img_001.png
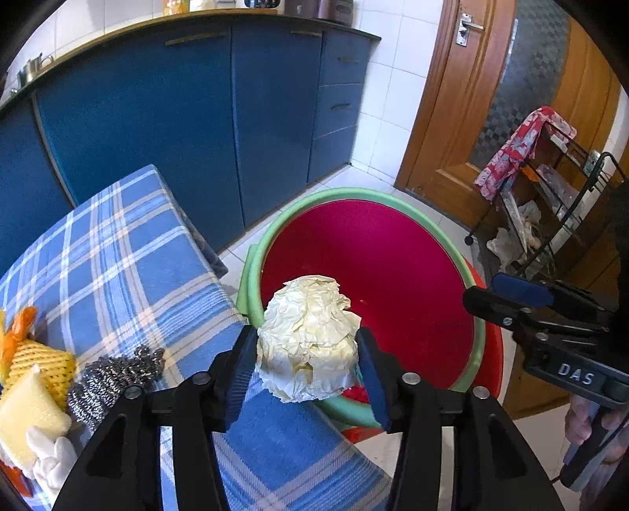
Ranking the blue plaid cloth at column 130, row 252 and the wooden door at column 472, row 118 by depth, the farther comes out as the wooden door.
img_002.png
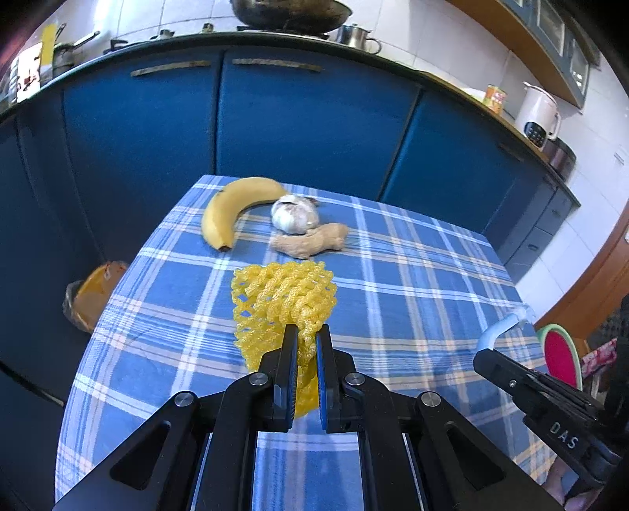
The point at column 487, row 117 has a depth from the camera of 38.3 cm.
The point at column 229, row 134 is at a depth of 38.9 cm.
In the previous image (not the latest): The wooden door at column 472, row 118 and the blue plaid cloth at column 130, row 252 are 121.4 cm apart.
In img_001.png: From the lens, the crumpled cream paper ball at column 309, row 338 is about 10.0 cm away.
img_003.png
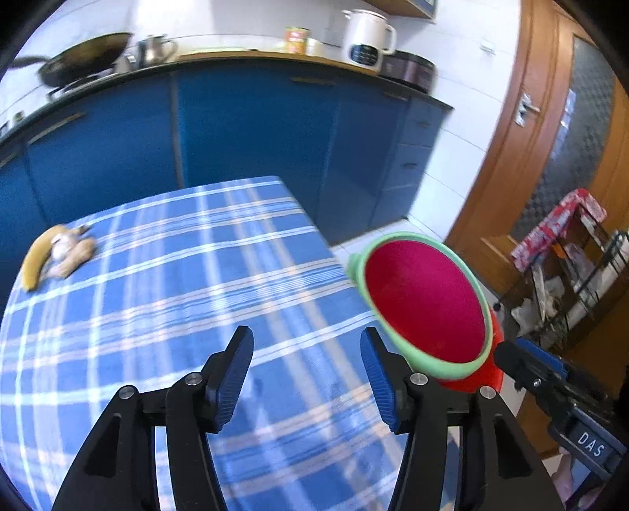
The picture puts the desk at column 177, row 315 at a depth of 21.5 cm.
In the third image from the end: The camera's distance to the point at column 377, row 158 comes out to 118.8 cm.
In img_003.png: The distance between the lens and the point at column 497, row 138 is 77.6 cm.
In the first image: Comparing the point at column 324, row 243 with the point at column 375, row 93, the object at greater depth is the point at column 375, row 93.
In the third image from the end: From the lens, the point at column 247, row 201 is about 81.4 cm away.
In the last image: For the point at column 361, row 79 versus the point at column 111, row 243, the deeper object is the point at column 361, row 79.
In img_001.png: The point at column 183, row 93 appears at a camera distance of 38.5 cm.
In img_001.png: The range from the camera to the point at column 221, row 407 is 6.5 cm.
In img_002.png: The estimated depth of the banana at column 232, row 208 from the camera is 25.9 cm.
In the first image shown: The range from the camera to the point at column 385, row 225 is 29.5 cm.
